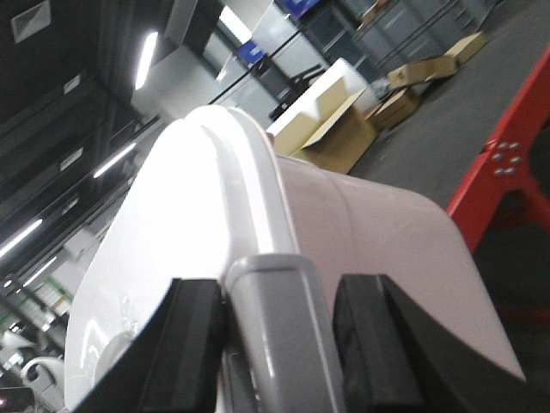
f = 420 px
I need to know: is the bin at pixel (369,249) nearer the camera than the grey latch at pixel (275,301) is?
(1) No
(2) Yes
(1) No
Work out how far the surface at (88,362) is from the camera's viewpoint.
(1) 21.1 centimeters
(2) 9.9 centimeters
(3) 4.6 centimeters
(1) 21.1 centimeters
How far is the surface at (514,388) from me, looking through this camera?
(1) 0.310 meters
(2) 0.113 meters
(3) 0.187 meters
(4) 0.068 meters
(4) 0.068 meters
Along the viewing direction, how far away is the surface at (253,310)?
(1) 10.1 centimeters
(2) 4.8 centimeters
(1) 10.1 centimeters
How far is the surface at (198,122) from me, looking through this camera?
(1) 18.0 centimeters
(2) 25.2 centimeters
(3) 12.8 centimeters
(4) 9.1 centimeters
(1) 18.0 centimeters
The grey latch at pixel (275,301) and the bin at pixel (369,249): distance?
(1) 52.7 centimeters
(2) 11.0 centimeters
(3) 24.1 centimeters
(2) 11.0 centimeters
